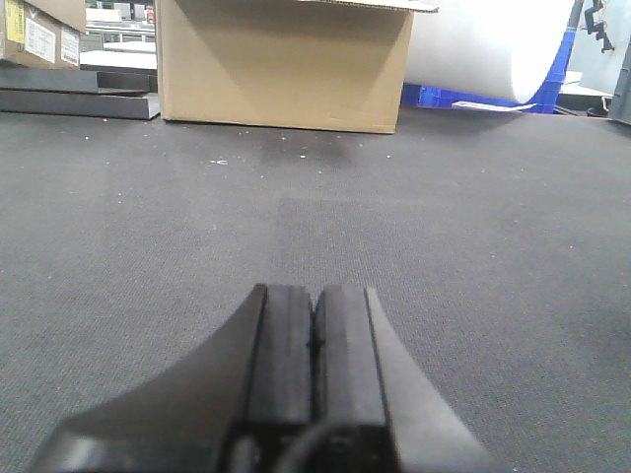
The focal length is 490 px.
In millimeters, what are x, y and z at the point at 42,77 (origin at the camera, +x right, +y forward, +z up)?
(-452, 857, 239)

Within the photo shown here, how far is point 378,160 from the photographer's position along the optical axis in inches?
30.37

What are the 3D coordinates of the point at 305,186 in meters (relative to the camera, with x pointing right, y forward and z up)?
(0.002, 0.629, 0.036)

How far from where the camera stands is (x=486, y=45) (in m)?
0.990

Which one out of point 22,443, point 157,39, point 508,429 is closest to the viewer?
point 22,443

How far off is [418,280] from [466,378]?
12.2 centimetres

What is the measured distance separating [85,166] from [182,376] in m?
0.626

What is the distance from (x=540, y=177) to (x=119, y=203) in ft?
1.947

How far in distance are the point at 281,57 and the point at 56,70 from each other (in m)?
0.387

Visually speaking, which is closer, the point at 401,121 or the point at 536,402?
the point at 536,402

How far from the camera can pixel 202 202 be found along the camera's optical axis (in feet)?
1.811

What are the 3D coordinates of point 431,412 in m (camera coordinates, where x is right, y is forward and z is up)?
(0.019, 0.072, -0.029)

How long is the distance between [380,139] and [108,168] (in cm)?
47.7

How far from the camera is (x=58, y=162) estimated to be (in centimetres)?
64.8

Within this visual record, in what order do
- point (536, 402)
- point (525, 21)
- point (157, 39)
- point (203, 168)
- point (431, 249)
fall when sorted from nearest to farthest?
point (536, 402)
point (431, 249)
point (203, 168)
point (157, 39)
point (525, 21)

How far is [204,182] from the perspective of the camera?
61.3cm

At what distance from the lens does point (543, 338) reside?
14.13 inches

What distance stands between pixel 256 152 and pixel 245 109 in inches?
6.20

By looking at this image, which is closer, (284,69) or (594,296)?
(594,296)

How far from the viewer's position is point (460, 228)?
21.22 inches

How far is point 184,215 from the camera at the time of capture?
1.691 feet

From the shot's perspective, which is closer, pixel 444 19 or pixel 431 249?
pixel 431 249

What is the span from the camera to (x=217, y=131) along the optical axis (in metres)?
0.850
